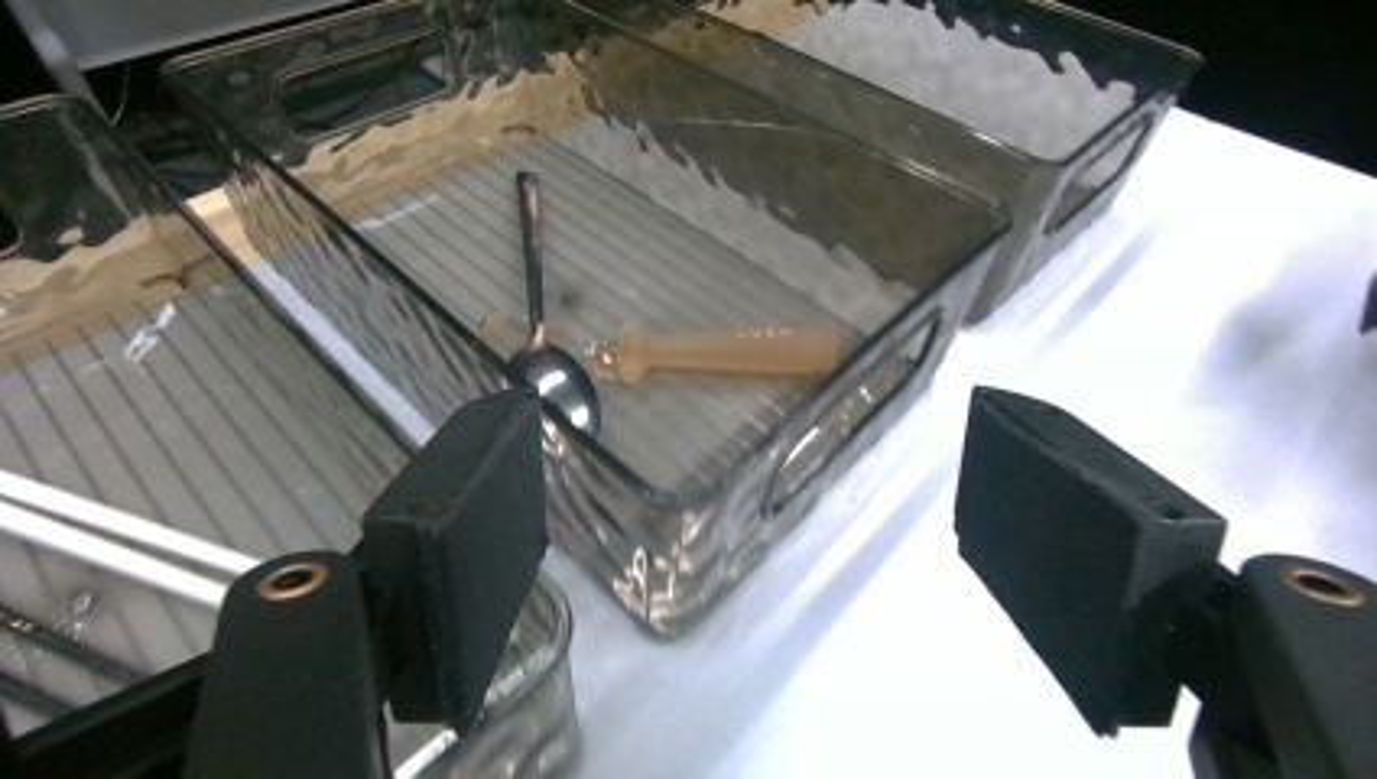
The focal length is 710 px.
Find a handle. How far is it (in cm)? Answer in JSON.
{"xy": [771, 348], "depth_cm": 26.1}
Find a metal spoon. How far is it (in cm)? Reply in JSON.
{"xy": [547, 365], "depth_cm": 24.7}
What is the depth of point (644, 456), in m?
0.243
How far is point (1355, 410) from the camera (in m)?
0.278
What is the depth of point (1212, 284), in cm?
32.4
